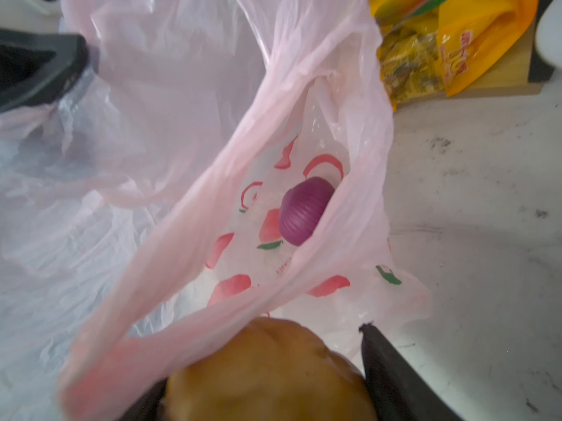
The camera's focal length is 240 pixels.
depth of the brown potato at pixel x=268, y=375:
7 centimeters
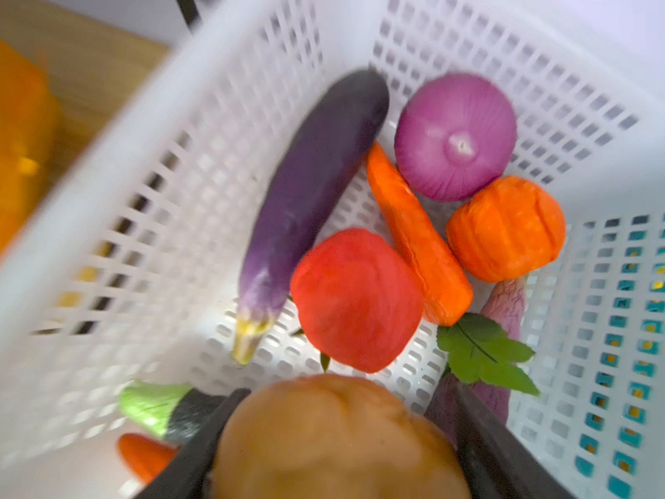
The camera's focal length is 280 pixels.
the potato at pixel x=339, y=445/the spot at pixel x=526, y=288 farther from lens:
the spot at pixel x=526, y=288
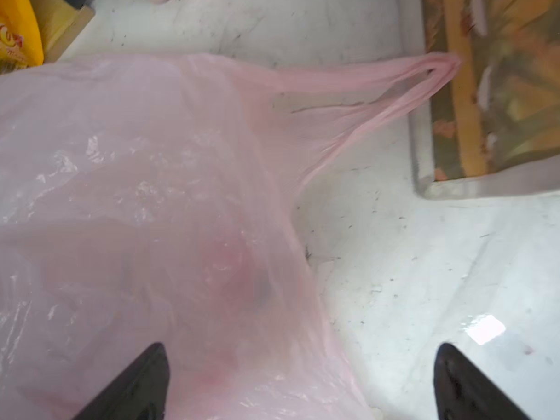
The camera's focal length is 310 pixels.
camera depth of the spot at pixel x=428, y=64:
20 centimeters
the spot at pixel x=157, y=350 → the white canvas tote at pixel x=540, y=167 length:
15 centimeters
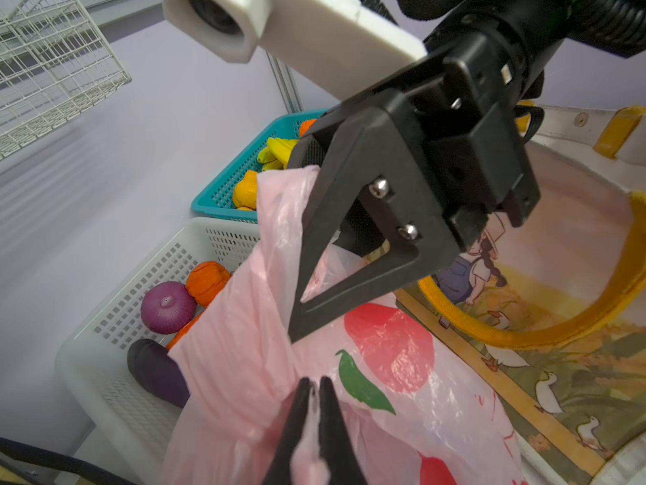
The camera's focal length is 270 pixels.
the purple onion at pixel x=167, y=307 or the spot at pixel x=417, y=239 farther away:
the purple onion at pixel x=167, y=307
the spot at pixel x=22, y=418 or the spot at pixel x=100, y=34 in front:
the spot at pixel x=100, y=34
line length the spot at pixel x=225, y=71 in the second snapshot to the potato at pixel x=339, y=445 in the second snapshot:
14 centimeters
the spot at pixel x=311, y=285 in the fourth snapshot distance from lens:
11 centimeters
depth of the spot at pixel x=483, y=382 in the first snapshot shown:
16 centimeters
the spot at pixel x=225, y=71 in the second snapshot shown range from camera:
13 centimeters
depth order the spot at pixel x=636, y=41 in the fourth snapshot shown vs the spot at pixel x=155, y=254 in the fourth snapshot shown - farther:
the spot at pixel x=155, y=254 in the fourth snapshot shown
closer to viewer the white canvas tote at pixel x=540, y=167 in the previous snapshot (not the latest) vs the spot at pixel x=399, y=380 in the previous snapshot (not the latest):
the white canvas tote at pixel x=540, y=167 in the previous snapshot (not the latest)
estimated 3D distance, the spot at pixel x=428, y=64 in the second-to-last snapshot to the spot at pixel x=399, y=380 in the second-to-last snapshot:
20 centimeters
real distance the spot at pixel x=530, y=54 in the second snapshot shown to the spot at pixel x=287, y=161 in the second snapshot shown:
16 centimeters
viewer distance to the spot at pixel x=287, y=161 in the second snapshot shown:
18 centimeters
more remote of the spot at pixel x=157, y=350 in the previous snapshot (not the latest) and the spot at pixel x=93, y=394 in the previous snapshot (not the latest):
the spot at pixel x=93, y=394 in the previous snapshot (not the latest)
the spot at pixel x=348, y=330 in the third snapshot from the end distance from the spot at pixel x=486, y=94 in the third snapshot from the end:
15 centimeters
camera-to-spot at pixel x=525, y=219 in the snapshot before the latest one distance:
19 centimeters
